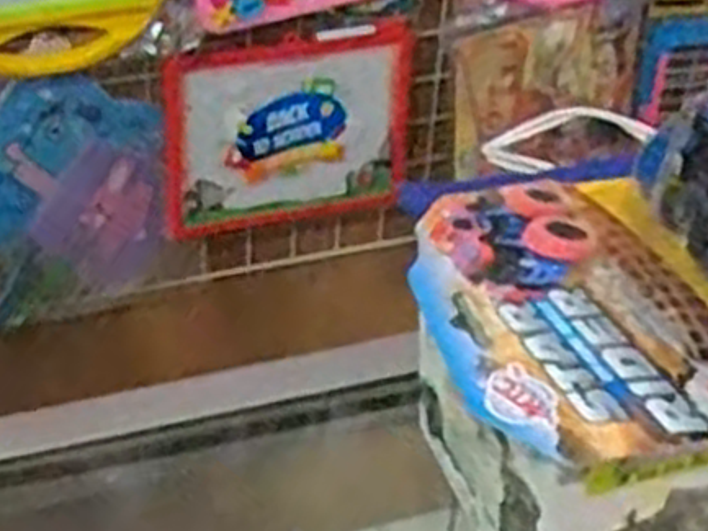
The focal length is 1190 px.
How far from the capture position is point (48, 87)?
1.230m

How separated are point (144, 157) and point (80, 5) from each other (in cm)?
21.0

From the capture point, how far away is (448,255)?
1.406 ft

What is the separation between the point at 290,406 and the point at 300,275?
3.305 feet

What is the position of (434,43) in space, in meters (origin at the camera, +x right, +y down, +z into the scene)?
(0.088, -0.251, 1.356)

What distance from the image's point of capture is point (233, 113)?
4.298 feet

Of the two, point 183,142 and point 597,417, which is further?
point 183,142

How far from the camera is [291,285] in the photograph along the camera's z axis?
1.518 meters

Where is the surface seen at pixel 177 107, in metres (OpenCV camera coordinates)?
(-0.193, -0.174, 1.282)

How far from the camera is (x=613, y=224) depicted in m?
0.435

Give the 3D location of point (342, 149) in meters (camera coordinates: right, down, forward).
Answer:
(-0.015, -0.136, 1.391)

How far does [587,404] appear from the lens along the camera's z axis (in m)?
0.368

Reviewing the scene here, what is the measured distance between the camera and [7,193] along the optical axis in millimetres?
1301

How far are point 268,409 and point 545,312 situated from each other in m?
0.145

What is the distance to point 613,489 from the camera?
0.369m

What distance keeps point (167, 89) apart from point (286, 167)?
18.4 centimetres

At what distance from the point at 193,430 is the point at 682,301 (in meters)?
0.199

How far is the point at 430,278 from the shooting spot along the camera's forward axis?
1.375 feet

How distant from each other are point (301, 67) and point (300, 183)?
0.153 metres
